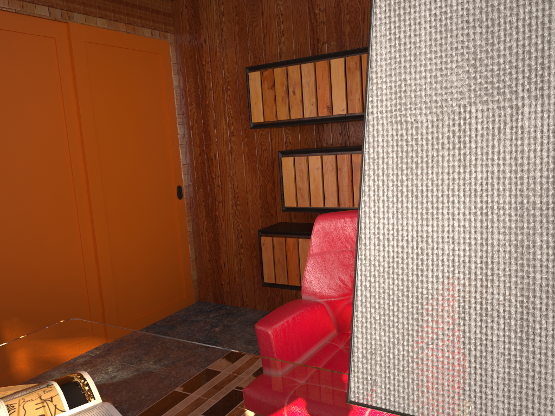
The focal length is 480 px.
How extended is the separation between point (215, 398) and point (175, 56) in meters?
3.06

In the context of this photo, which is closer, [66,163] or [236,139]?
[66,163]

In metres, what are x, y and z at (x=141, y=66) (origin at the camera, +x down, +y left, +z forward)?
(-1.01, 0.97, 3.43)

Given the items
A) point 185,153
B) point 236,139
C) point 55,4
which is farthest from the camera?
point 185,153

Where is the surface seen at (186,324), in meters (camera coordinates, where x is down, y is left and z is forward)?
(0.84, 0.66, 3.47)

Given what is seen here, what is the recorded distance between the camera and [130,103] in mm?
3347

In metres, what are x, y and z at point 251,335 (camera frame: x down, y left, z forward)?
(0.85, 0.17, 3.20)

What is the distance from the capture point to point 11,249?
2.67 meters

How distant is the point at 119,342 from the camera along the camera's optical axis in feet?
5.31

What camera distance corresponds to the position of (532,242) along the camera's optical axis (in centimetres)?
26

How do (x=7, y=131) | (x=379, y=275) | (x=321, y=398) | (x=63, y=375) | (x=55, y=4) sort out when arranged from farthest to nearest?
(x=55, y=4), (x=7, y=131), (x=63, y=375), (x=321, y=398), (x=379, y=275)

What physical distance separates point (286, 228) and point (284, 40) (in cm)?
126

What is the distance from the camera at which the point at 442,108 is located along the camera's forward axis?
0.91 ft

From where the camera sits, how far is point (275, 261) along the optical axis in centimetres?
315

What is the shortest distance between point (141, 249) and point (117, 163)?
0.64 meters

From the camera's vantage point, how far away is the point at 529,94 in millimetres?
253

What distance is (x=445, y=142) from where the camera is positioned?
0.28 m

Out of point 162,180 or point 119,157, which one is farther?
point 162,180

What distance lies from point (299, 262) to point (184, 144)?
1.44 m

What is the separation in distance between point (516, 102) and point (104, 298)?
324cm

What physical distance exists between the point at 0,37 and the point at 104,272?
4.95 feet

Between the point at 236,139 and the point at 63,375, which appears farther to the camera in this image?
the point at 236,139

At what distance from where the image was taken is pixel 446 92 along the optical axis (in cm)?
28
